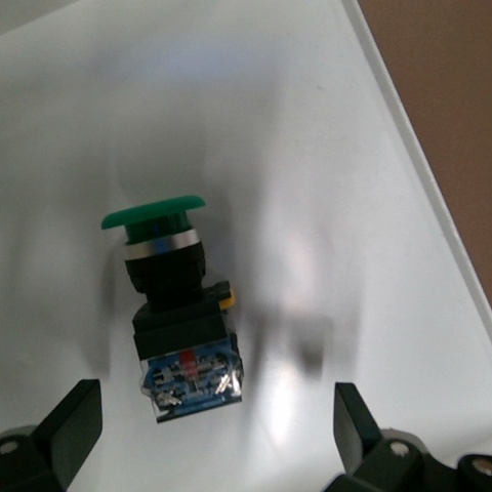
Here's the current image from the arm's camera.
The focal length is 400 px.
- the shallow white tray at pixel [107, 107] along-axis offset from the jaw tips: 0.020m
- distance from fingertips to the green cap at pixel [157, 219]: 0.076m
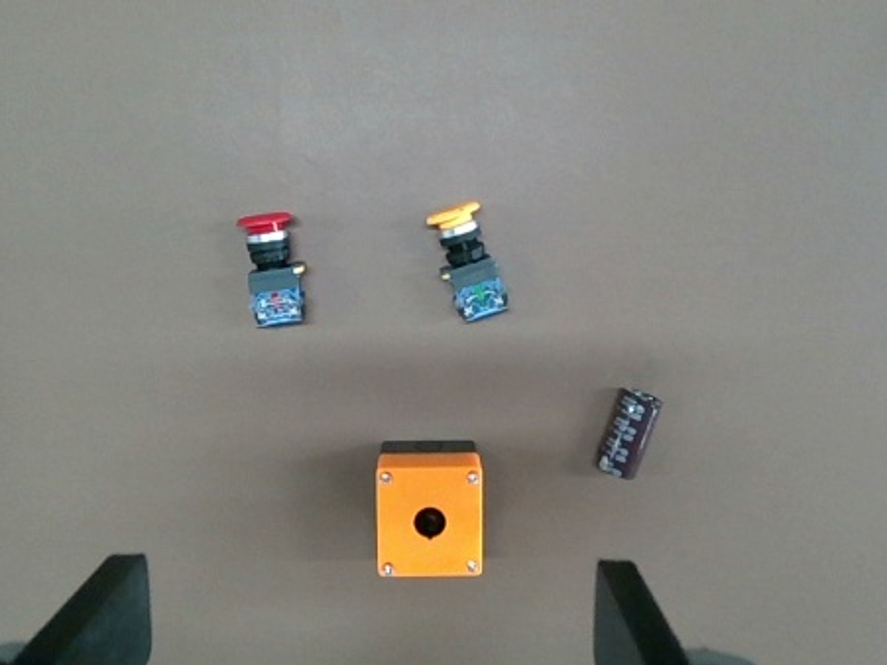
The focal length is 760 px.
- the orange box at pixel [431, 481] along-axis offset from the jaw tips: 0.341m
